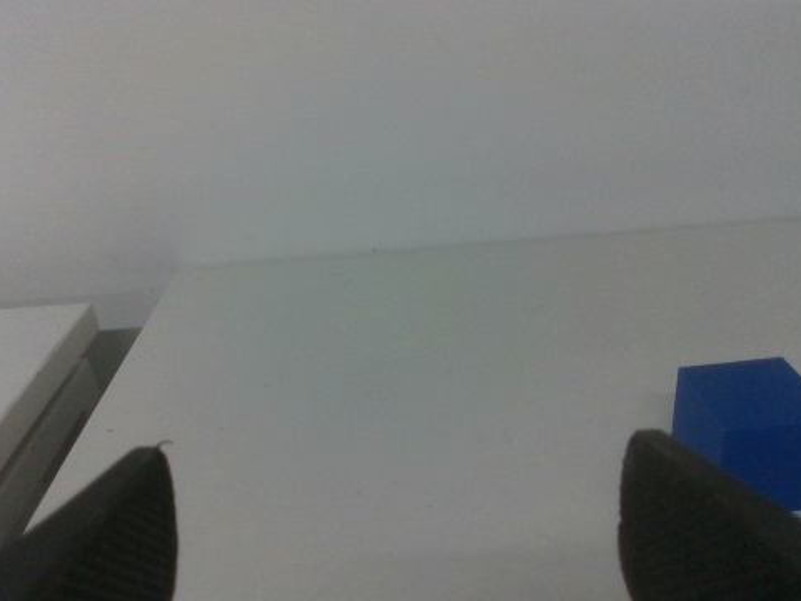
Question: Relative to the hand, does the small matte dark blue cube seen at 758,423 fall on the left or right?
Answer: For the small matte dark blue cube seen at 758,423, it's right.

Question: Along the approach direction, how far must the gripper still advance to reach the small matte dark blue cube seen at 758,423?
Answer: About 17.6 cm along the axis.

